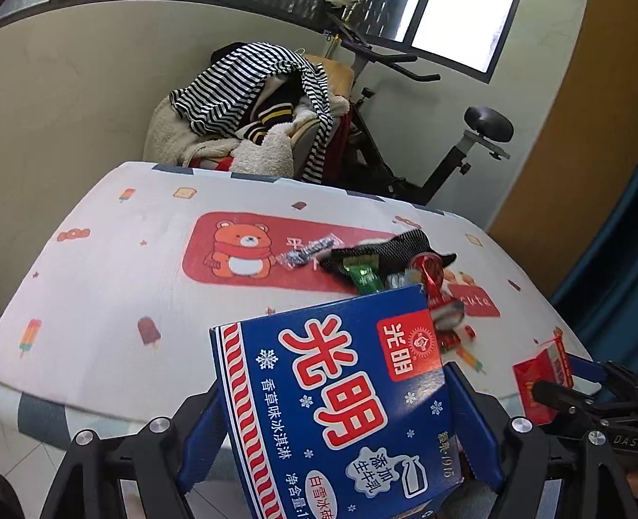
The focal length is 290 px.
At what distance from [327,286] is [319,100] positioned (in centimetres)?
66.1

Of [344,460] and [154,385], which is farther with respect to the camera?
[154,385]

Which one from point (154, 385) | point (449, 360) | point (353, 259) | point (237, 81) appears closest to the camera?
point (154, 385)

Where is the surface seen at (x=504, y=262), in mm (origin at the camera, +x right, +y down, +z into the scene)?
(442, -1, 604)

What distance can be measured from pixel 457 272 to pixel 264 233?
0.349 m

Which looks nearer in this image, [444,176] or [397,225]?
[397,225]

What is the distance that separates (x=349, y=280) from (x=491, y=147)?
2.973 feet

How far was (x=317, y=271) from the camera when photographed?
40.6 centimetres

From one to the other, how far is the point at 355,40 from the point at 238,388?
52.76 inches

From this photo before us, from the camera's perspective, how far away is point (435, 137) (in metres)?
1.251

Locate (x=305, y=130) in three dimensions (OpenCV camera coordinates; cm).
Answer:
(-3.9, -35.2, 74.7)

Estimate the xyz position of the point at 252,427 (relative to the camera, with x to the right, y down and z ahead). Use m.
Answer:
(-0.021, 0.050, 0.077)

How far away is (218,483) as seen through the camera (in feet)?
0.591

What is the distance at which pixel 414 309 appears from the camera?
104 millimetres

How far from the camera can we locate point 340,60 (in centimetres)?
135.9

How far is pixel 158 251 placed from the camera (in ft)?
1.183

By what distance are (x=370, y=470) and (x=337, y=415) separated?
2.3cm

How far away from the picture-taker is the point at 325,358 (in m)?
0.091

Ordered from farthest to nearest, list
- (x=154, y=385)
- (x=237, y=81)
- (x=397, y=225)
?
(x=237, y=81), (x=397, y=225), (x=154, y=385)

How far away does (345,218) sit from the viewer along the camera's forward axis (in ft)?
1.823

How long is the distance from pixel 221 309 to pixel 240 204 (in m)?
0.252

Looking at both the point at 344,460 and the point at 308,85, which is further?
the point at 308,85

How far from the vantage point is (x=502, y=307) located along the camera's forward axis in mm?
446
